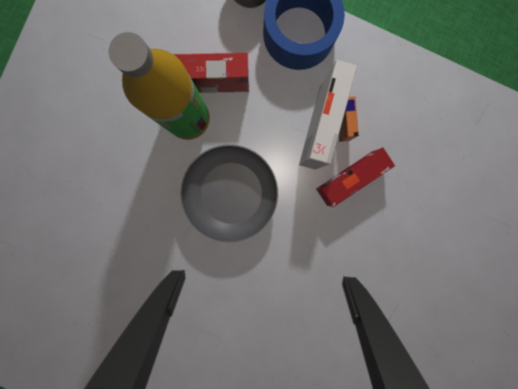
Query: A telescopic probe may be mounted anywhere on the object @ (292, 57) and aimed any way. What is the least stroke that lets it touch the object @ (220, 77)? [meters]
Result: 0.04 m
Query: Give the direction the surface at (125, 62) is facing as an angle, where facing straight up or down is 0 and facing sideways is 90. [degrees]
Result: 0 degrees
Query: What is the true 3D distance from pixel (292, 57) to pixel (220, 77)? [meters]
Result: 0.10 m
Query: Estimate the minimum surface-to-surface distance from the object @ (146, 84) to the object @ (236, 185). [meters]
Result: 0.03 m
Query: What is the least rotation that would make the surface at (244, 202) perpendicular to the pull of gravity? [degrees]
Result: 0 degrees
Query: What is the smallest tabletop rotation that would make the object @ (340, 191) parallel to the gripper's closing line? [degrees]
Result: 35 degrees
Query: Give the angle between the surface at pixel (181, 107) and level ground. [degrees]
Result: 89 degrees
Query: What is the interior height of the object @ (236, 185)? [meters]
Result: 0.03 m
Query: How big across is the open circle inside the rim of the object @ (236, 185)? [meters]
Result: 0.13 m
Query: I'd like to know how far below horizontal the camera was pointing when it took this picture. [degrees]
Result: 89 degrees
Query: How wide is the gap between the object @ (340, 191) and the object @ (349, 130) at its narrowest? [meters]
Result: 0.03 m
